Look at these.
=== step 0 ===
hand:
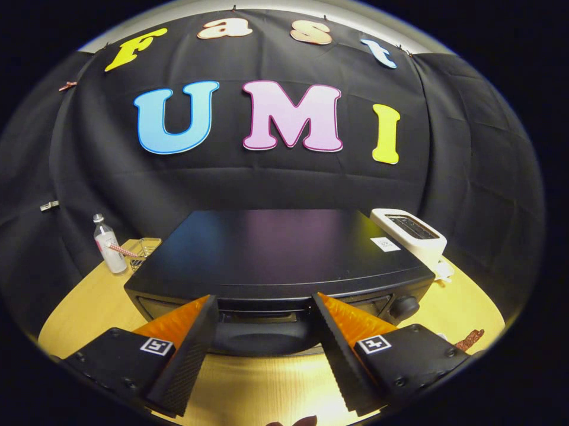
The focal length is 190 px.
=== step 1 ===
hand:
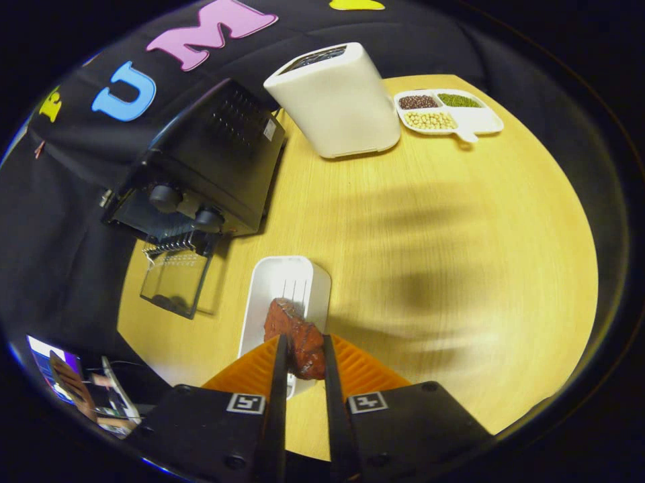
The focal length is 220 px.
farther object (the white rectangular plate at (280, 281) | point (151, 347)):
Point (151, 347)
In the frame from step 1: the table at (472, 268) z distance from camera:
18 cm
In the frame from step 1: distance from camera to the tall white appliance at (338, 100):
19 cm
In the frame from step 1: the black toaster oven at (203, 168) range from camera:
21 cm
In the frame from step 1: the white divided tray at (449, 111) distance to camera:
22 cm
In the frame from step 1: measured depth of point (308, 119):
22 cm
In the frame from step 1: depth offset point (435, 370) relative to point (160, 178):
-3 cm
